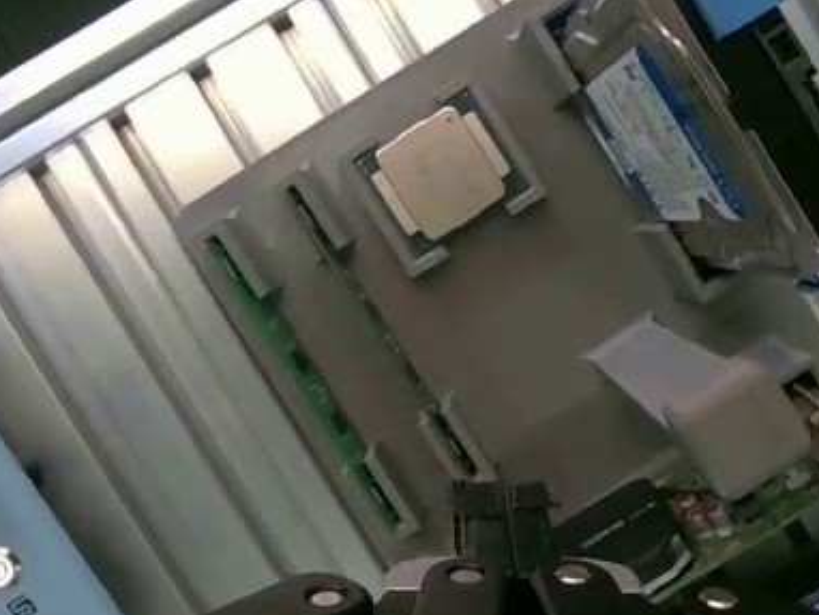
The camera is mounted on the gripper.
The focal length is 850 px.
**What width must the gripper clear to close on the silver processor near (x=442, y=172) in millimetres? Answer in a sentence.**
The estimated width of the silver processor near (x=442, y=172) is 49 mm.

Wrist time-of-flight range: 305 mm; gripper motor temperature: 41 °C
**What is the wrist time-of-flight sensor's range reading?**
The wrist time-of-flight sensor reads 305 mm.

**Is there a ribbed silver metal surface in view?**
Yes, there is.

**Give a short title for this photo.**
Computer parts in a grey fixture

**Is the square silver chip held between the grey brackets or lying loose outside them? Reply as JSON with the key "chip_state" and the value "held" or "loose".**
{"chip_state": "held"}

